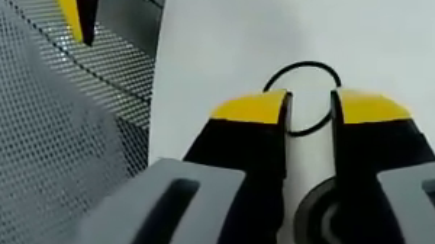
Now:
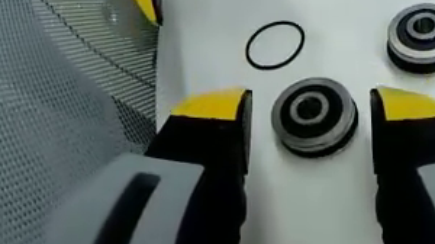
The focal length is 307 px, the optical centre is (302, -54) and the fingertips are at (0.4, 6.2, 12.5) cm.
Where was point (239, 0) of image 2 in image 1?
[236, 5]
